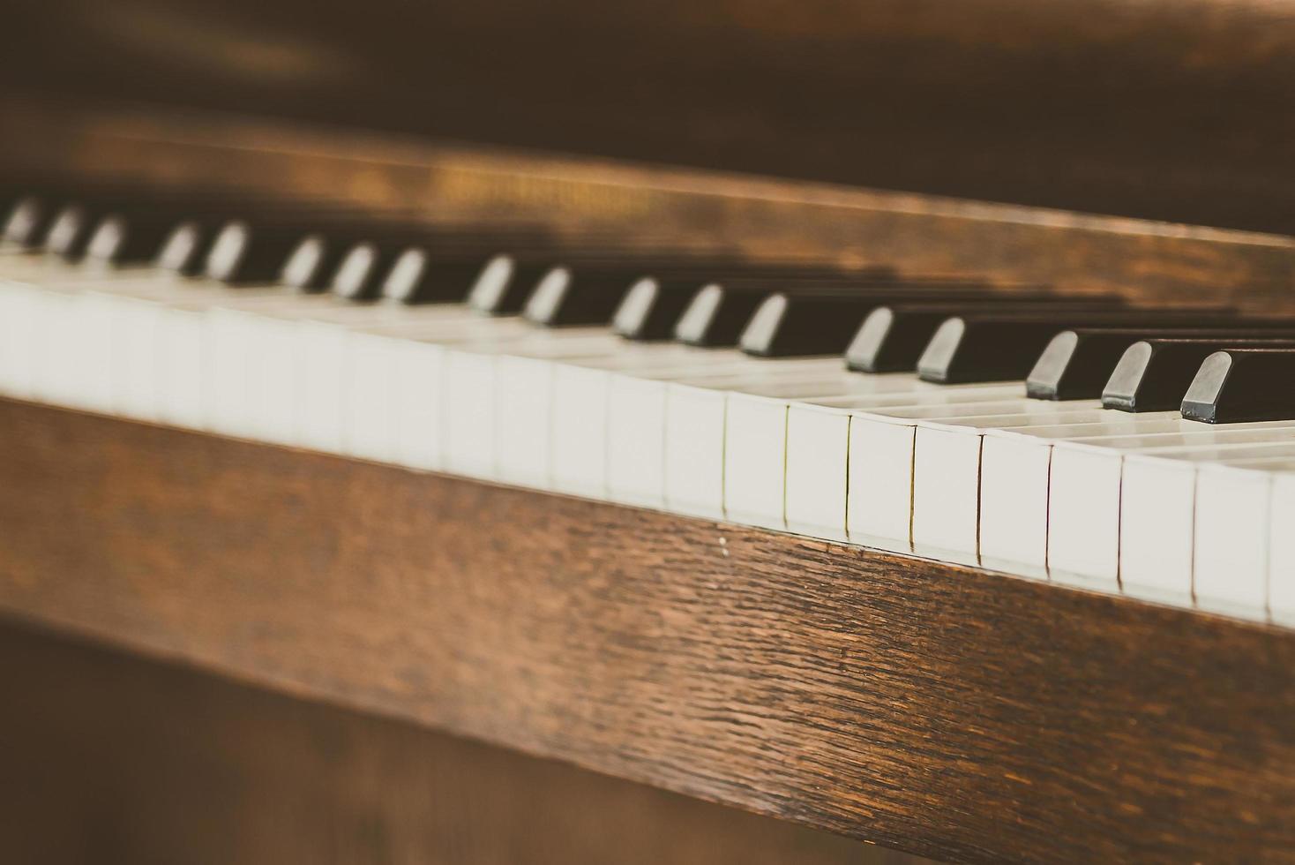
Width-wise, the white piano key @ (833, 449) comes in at 25mm.
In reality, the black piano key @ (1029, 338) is 10mm wide.
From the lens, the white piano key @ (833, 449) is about 431mm away.
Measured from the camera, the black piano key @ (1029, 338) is 471mm away.
